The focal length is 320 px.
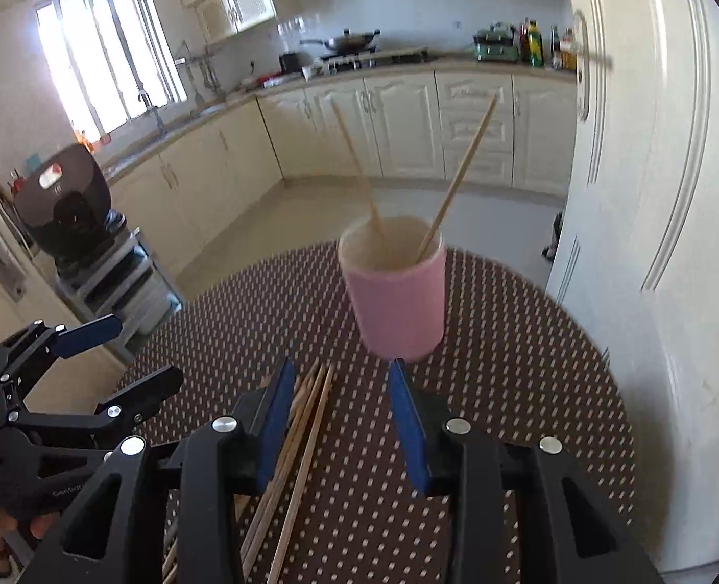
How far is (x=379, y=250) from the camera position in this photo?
25.3cm

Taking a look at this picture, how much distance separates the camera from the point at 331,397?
262 millimetres

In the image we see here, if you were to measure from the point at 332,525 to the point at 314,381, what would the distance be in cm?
13.0

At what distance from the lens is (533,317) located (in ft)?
0.906

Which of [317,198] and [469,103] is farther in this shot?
[317,198]

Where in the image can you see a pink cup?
[397,291]

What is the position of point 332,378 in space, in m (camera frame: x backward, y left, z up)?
(-0.274, 0.024, -0.077)

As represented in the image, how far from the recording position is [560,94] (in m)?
1.052

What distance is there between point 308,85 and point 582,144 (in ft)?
5.235

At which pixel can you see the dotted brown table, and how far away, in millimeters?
(519, 363), 248 millimeters

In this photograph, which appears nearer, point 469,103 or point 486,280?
point 486,280

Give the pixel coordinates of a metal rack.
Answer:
[112, 273]

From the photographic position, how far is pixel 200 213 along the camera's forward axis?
1564mm

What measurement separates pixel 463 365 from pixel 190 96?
98.90 inches

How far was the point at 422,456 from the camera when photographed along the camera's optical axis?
0.239 ft

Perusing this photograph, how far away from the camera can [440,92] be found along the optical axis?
1339 millimetres

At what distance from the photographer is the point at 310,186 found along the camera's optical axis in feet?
6.771

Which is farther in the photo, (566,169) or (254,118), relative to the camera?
(254,118)

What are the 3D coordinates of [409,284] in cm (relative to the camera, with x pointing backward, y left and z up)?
(-20.6, -3.3, 0.5)

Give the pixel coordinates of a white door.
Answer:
[647, 159]

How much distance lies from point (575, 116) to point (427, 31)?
3.424 feet
